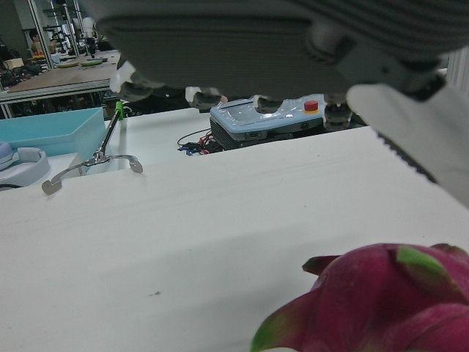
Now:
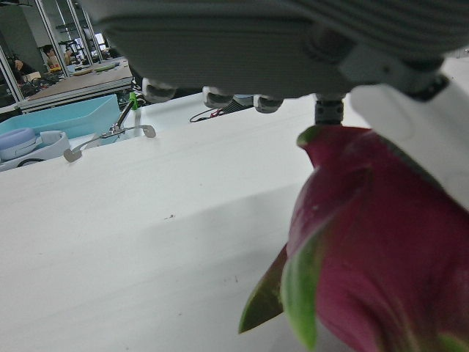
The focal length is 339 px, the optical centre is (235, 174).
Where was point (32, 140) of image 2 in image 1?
[9, 156]
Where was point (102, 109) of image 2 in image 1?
[86, 126]
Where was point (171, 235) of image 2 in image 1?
[156, 322]
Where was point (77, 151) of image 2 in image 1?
[56, 182]
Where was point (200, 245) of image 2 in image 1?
[188, 342]
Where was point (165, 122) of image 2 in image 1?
[151, 140]
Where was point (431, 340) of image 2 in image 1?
out of view
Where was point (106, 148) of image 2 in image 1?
[88, 180]
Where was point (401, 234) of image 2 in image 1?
out of view
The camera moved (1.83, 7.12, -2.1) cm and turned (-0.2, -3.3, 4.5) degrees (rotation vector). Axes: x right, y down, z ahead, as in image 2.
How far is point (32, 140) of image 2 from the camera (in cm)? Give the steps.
Same point in image 1: (9, 156)
Lens distortion: small
With the camera's turn undone = (9, 156) rotated by (0.2, 3.3, -4.5) degrees = (35, 172)
Shift in y = 172 - 140 = 32 px
Pixels from centre = 172 - 174 = -2 px
Depth = (focal length * move down - pixels from centre * move ahead) / shift = (339 * 7.12 - (-2) * (-2.1)) / 32 = (2413.68 - 4.2) / 32 = 2409.48 / 32 = 75.3 cm
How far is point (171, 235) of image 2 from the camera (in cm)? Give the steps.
Same point in image 1: (156, 322)
Lens distortion: small
With the camera's turn undone = (156, 322) rotated by (0.2, 3.3, -4.5) degrees = (188, 324)
Shift in y = 324 - 235 = 89 px
Pixels from centre = 324 - 174 = 150 px
Depth = (focal length * move down - pixels from centre * move ahead) / shift = (339 * 7.12 - 150 * (-2.1)) / 89 = (2413.68 - (-315)) / 89 = 2728.68 / 89 = 30.7 cm
